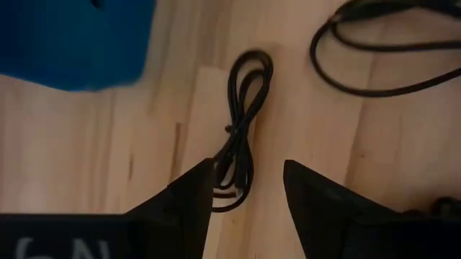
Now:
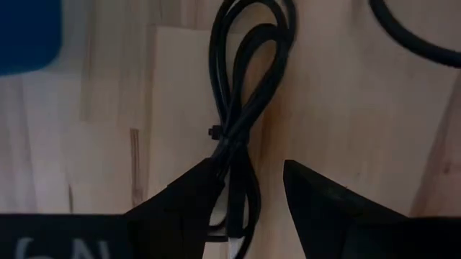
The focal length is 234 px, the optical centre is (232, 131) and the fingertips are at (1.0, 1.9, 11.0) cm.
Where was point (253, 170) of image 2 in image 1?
[249, 151]
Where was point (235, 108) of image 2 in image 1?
[240, 114]
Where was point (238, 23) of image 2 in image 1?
[243, 68]
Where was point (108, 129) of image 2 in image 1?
[162, 123]
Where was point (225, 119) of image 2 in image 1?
[235, 119]
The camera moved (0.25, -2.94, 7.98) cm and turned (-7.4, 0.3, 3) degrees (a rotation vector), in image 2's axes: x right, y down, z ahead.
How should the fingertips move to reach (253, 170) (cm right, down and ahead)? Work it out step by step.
Same point in image 1: (249, 151)
Lens distortion: small
Corrected for the turn = (249, 151) rotated by (7.4, -0.3, -3) degrees = (248, 120)
Parallax in y = 120 − 170 = -50 px
Pixels from centre = 120 − 131 = -11 px
Depth = (focal length × move down − pixels from centre × move ahead) ÷ parallax = (234 × (-2.94) − (-11) × 7.98) ÷ (-50) = (-687.96 − (-87.78)) ÷ (-50) = -600.18 ÷ (-50) = 12.0 cm
Right of the camera = (x − centre x) × depth ÷ focal length = (253 − 232) × 12.0 ÷ 234 = 1.1 cm
Down from the camera = (y − centre y) × depth ÷ focal length = (170 − 131) × 12.0 ÷ 234 = 2.0 cm
Offset = (right, down, depth) − fingertips = (1.1, 2.0, 12.0) − (1.0, 1.9, 11.0) = (0.1, 0.1, 1.0) cm
Between the fingers? maybe
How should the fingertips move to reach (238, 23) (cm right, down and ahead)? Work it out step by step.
Same point in image 1: (243, 68)
Lens distortion: small, but there's too little parallax to triangulate reliably
Depth by eye ≈ 10.3 cm
Right of the camera = (x − centre x) × depth ÷ focal length = (238 − 232) × 10.3 ÷ 234 = 0.3 cm
Down from the camera = (y − centre y) × depth ÷ focal length = (23 − 131) × 10.3 ÷ 234 = -4.8 cm
Offset = (right, down, depth) − fingertips = (0.3, -4.8, 10.3) − (1.0, 1.9, 11.0) = (-0.7, -6.7, -0.7) cm
Between the fingers? no
